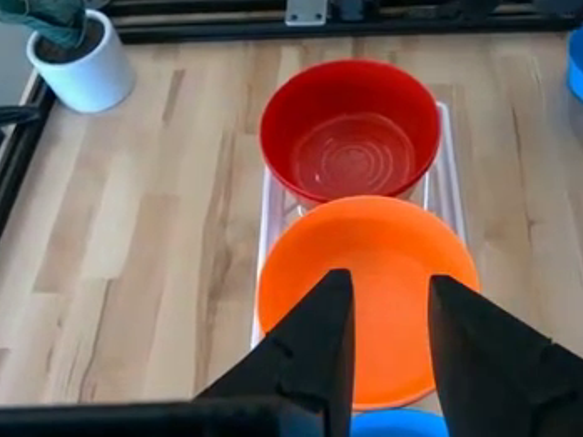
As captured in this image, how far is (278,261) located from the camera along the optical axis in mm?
306

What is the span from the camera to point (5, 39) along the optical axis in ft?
6.794

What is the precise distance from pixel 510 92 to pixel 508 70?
34 millimetres

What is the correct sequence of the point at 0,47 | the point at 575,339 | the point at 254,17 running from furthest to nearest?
1. the point at 0,47
2. the point at 254,17
3. the point at 575,339

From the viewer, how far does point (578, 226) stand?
50.0 centimetres

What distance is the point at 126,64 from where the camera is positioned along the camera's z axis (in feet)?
2.136

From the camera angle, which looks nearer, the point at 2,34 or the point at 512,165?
the point at 512,165

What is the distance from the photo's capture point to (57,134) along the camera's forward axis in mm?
648

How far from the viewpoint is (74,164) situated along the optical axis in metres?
0.623

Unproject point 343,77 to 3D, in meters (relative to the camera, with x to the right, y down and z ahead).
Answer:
(0.038, -0.102, 0.385)

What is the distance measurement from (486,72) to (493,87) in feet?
0.077

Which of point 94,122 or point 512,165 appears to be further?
point 94,122

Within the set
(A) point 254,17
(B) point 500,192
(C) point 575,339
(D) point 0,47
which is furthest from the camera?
(D) point 0,47

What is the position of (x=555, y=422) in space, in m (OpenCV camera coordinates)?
(0.028, 0.021, 0.054)

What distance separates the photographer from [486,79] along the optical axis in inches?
23.78

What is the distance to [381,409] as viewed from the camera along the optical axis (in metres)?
0.269

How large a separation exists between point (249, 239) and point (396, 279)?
23.8 cm

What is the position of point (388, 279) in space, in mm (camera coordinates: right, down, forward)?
(61, 38, 333)

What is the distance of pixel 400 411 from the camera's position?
0.257 meters

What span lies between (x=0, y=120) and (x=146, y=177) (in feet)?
0.595

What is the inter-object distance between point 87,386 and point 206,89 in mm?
348

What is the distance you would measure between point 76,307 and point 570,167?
510 mm

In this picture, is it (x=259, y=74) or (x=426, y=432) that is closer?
(x=426, y=432)
